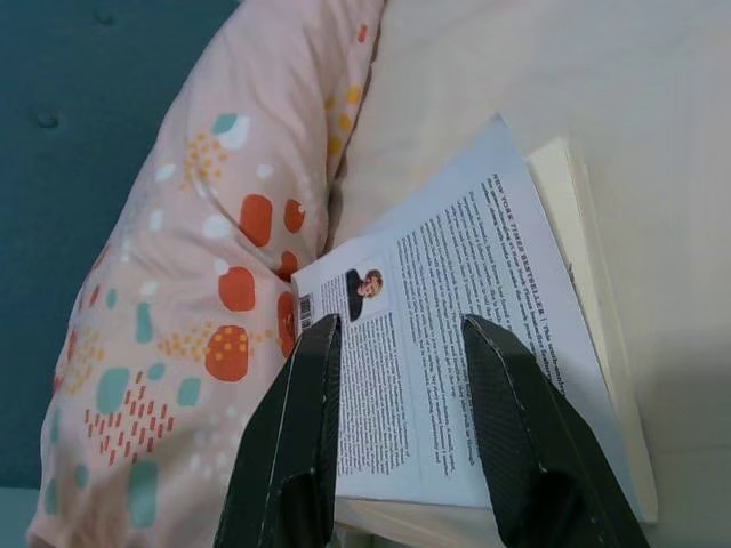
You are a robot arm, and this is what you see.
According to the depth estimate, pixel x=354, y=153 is 40.6cm from the camera.
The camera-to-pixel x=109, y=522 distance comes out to 28.1cm.
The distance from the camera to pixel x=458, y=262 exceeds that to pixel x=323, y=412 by 13.7cm.
